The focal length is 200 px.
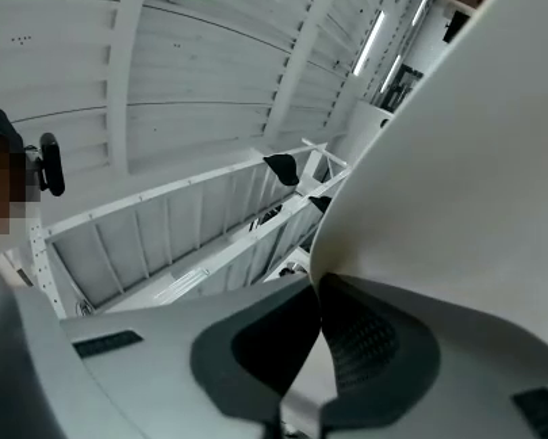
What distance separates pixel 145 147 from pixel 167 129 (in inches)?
9.04

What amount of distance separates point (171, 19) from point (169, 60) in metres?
0.287

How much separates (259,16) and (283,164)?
1.418 metres

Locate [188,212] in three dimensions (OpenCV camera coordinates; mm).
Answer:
(-433, -29, 1052)

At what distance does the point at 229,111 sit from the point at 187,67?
0.664 m

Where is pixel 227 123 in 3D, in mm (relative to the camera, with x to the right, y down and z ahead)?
(-516, -970, 2017)

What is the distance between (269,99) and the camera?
7.011 ft

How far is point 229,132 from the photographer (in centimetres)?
210.9

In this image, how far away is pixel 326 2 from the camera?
1.353 meters

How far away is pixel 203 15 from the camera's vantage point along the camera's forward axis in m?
1.031

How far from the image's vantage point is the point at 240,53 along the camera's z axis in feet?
4.841

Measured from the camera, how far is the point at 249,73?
1.707m

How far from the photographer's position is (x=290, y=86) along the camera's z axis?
6.705 ft

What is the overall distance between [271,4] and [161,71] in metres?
1.102

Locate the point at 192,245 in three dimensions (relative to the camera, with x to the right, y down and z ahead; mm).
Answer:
(-506, 171, 1307)

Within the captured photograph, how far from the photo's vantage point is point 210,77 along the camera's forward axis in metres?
1.499

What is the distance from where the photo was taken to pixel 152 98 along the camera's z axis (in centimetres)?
131.5
